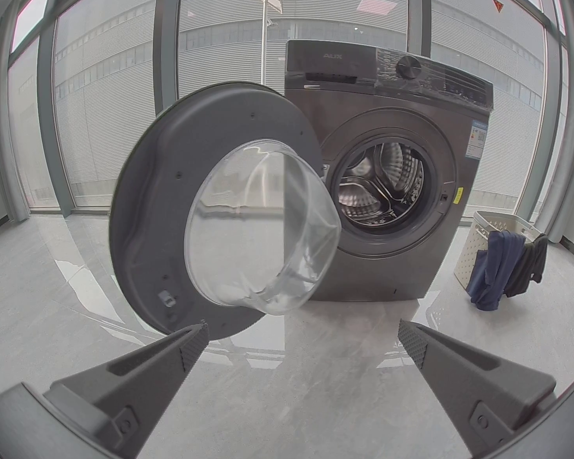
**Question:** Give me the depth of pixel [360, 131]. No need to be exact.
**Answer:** About 45 centimeters.

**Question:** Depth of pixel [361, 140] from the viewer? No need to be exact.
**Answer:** About 47 centimeters.

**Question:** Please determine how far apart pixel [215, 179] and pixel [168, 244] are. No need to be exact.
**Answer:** About 10 centimeters.

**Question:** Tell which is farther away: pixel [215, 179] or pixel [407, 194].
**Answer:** Pixel [407, 194].

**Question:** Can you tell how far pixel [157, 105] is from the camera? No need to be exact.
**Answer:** About 97 centimeters.

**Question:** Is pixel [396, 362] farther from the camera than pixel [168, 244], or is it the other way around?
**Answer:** Pixel [396, 362].

